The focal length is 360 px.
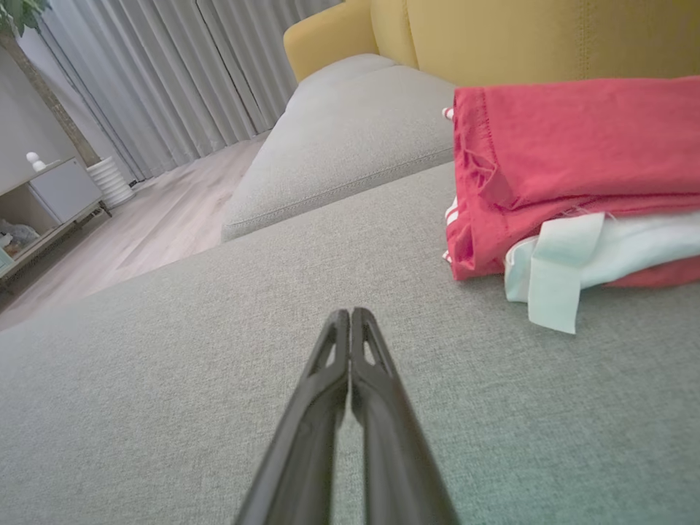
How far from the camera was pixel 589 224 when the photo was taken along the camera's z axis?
0.17m

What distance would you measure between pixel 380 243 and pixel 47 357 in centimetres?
33.7

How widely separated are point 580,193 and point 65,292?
7.078 feet

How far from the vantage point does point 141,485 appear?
17.6 centimetres

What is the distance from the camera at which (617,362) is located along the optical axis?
0.502 feet

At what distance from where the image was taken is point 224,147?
11.797 ft

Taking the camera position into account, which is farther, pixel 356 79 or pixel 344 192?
pixel 356 79

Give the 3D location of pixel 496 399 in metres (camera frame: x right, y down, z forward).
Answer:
(0.065, 0.061, 0.156)

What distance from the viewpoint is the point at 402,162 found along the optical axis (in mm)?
588

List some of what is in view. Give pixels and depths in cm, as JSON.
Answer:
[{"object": "loose white strip", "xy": [553, 280], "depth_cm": 17.2}]

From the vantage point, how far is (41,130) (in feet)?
9.15

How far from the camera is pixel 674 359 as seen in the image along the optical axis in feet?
0.48

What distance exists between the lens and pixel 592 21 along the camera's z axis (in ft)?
1.50

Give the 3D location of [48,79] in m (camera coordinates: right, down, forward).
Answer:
(-2.488, -1.518, 2.958)

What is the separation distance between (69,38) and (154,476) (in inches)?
166.93

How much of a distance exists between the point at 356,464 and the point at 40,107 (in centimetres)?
390.0

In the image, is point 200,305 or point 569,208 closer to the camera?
point 569,208

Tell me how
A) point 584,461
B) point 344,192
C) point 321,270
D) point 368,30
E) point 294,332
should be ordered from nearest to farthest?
1. point 584,461
2. point 294,332
3. point 321,270
4. point 344,192
5. point 368,30
